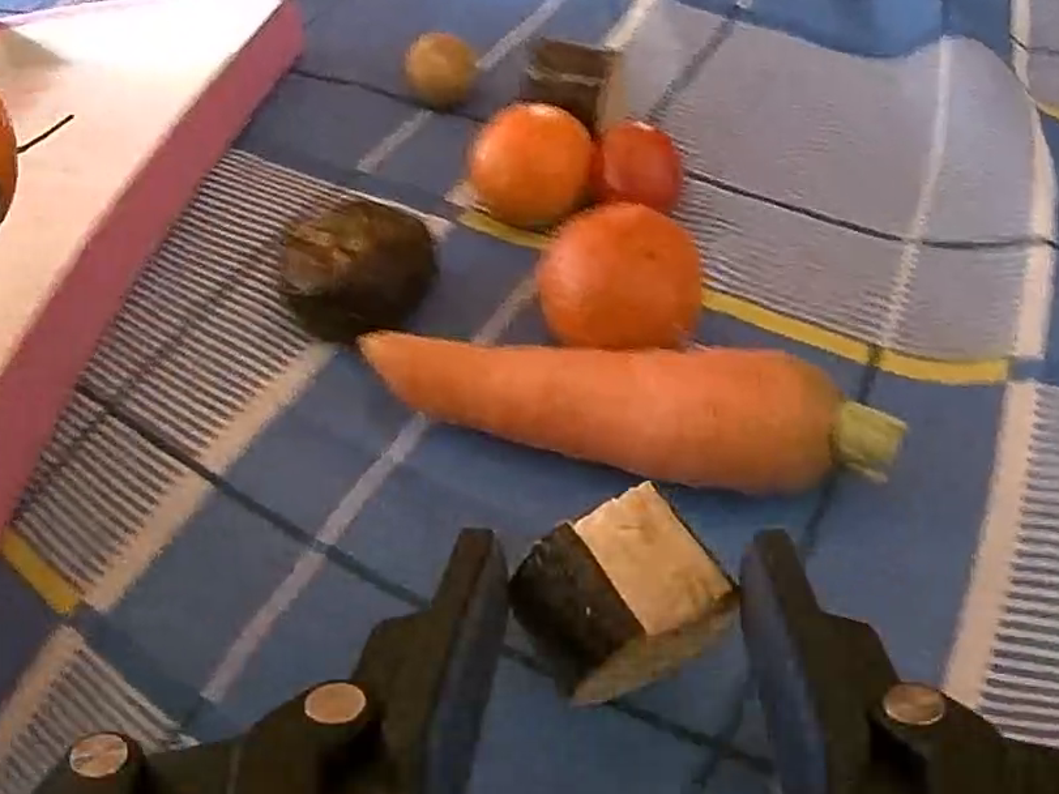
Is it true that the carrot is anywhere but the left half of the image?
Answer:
yes
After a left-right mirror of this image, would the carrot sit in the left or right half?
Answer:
left
